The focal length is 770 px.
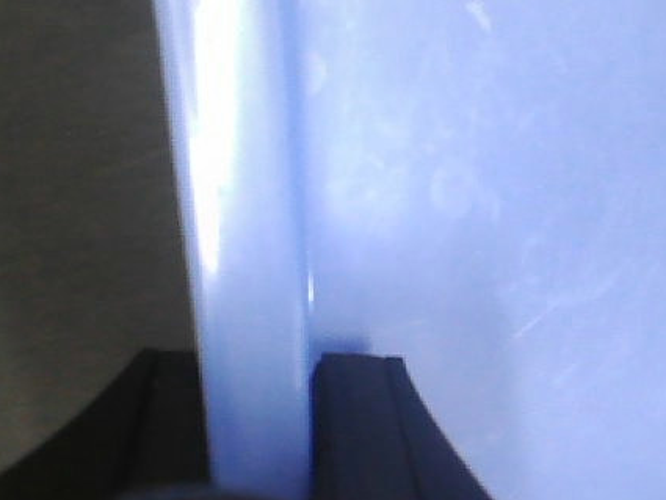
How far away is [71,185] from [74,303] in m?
0.045

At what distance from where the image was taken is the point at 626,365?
15.3cm

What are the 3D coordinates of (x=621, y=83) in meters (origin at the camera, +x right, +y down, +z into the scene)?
(0.049, -0.028, 0.138)

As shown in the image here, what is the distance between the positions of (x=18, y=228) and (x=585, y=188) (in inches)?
8.42

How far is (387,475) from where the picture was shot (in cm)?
8.2

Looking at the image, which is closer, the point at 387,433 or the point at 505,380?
the point at 387,433

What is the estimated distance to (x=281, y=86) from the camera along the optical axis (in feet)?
0.394

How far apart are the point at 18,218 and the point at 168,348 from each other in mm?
75

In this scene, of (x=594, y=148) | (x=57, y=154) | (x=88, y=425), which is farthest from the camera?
(x=57, y=154)

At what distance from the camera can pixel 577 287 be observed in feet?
0.487

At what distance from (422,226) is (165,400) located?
66 mm

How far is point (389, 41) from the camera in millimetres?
134

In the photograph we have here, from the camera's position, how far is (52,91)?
11.13 inches

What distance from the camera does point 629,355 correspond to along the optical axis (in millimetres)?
153

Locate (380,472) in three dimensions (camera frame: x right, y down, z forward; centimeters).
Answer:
(0.5, 2.3, 8.3)

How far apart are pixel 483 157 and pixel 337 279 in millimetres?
34

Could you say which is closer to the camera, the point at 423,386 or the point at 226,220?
the point at 226,220

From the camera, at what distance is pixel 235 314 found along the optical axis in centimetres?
9.7

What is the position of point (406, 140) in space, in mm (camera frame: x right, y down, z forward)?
(13, -19, 139)

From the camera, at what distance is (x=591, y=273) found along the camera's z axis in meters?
0.148

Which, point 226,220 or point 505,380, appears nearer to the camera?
point 226,220

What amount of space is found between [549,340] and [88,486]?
0.332 feet

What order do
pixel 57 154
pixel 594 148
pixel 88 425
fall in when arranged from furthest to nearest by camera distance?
pixel 57 154, pixel 594 148, pixel 88 425
